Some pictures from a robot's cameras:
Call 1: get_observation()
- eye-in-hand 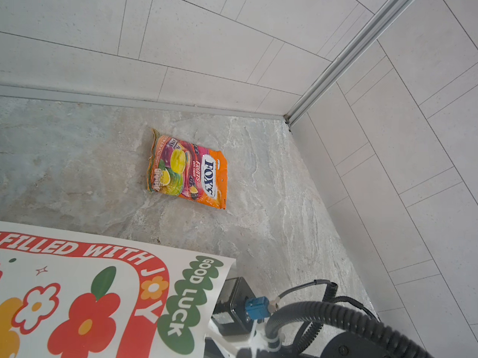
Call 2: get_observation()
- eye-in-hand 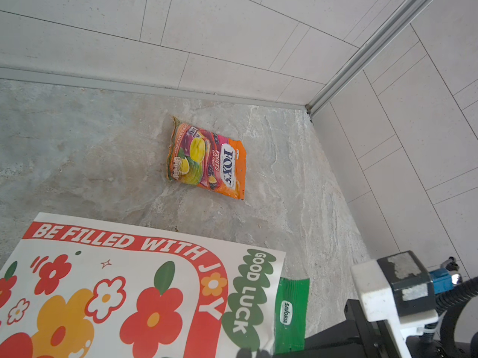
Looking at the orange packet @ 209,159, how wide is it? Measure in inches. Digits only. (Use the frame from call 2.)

6.5

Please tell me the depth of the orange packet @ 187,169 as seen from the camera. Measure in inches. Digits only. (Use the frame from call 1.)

19.7

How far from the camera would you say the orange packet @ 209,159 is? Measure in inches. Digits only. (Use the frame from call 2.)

19.5

